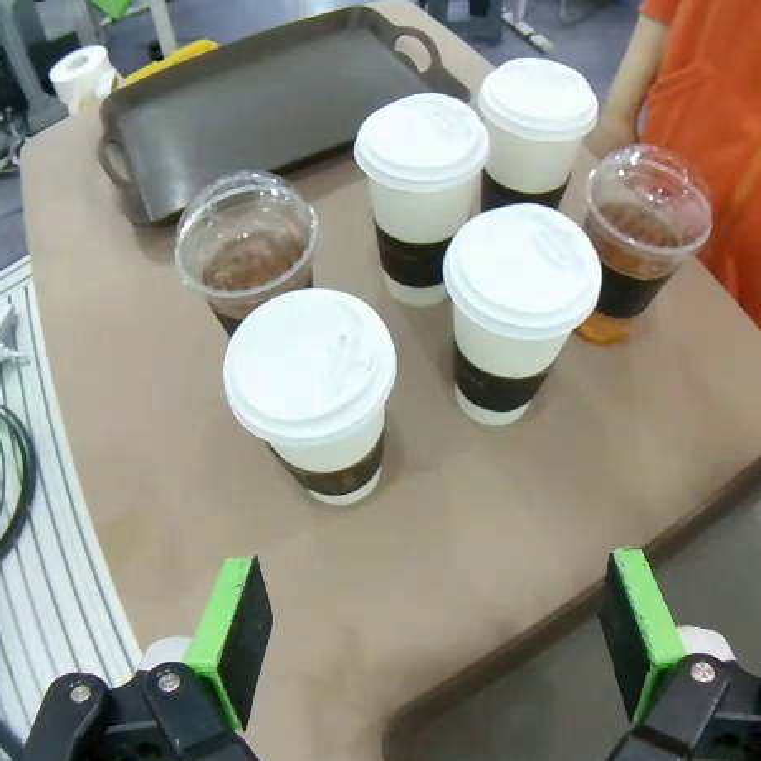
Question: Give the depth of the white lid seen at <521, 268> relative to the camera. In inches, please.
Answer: Approx. 12.7 inches

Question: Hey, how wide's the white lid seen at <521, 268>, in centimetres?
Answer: Approx. 8.9 centimetres

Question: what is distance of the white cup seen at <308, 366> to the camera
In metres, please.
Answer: Approx. 0.289 metres

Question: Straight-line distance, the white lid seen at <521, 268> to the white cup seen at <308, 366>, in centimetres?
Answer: Approx. 12.7 centimetres

